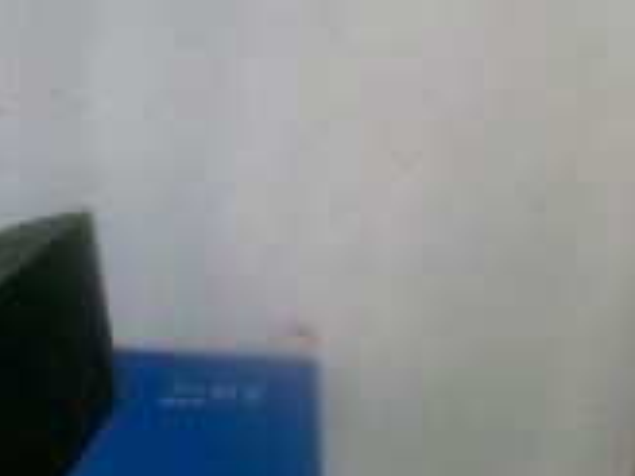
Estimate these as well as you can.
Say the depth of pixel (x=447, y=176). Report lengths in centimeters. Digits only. 30.1
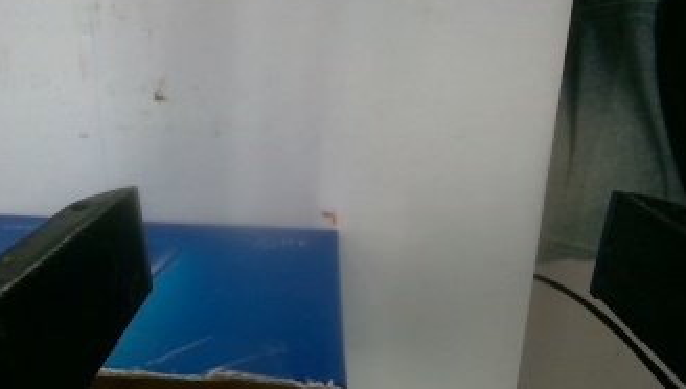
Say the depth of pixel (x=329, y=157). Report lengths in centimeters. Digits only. 30.0
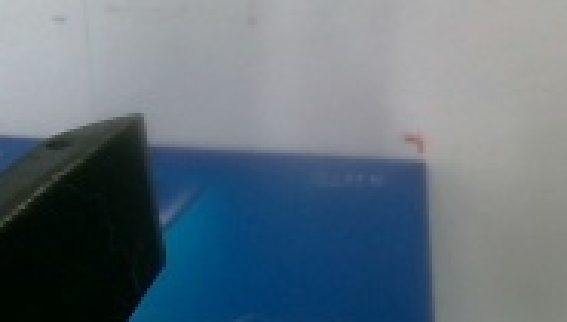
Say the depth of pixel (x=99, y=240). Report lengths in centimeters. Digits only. 9.0
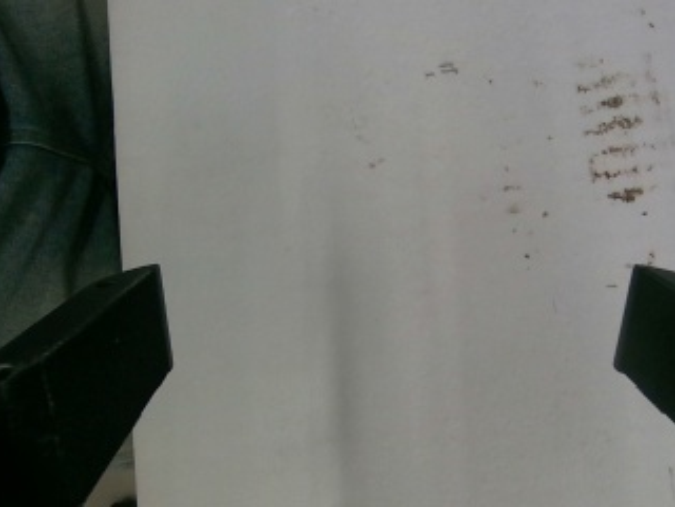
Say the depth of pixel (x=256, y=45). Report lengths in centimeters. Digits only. 22.3
